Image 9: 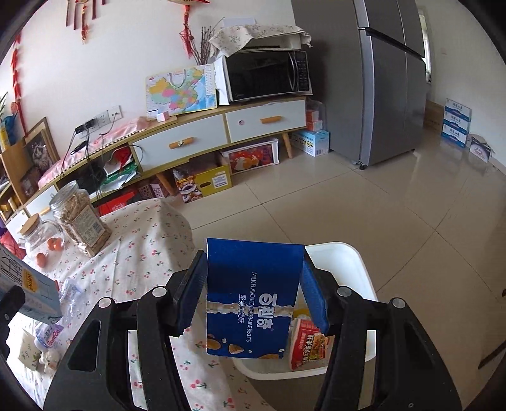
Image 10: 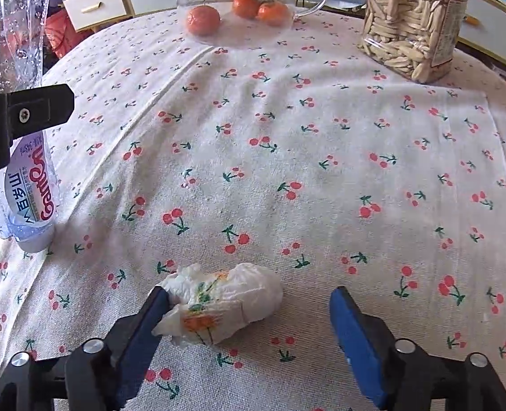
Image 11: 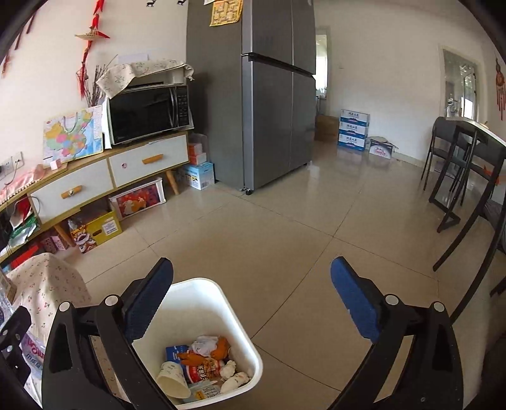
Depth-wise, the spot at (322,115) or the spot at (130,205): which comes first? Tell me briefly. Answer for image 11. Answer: the spot at (130,205)
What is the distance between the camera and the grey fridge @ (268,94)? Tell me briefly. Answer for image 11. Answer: The depth is 954 mm.
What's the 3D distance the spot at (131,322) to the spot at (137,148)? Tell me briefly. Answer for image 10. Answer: The distance is about 136 mm.
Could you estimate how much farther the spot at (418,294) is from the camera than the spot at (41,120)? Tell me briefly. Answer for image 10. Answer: That's about 32 mm.
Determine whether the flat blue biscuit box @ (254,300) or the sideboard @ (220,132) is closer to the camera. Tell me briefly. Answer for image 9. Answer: Should be the flat blue biscuit box.
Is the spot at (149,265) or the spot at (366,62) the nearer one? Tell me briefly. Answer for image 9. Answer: The spot at (149,265) sits closer.
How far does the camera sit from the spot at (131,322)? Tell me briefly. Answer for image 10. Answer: Close to 82 mm.
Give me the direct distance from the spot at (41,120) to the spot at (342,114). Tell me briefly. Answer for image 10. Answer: About 187 mm.
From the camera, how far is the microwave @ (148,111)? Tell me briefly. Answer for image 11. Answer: Depth: 784 mm.
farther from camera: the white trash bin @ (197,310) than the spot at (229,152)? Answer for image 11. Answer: No
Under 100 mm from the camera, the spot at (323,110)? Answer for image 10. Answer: No
